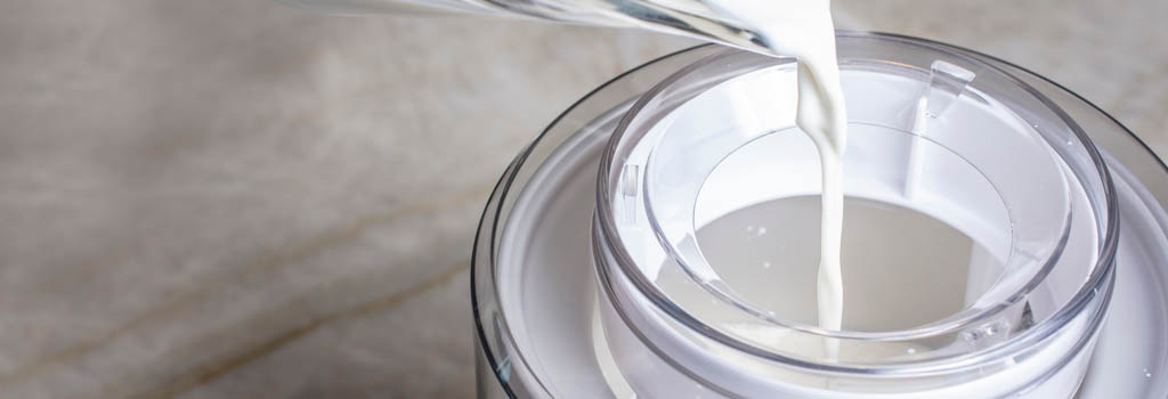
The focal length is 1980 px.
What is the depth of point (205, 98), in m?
0.685
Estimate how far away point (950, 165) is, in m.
0.494
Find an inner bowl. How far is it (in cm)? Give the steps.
Position in the image: (887, 168)
Edge pixels: (600, 200), (1112, 220)
Size in the image = sqrt((1112 - 600)^2 + (220 - 200)^2) = 512 px
Actual size ≈ 12.5 cm
Distance = focal length * actual size / size in the image = 1980 * 12.5 / 512 = 48.3 cm
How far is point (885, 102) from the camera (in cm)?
49.7
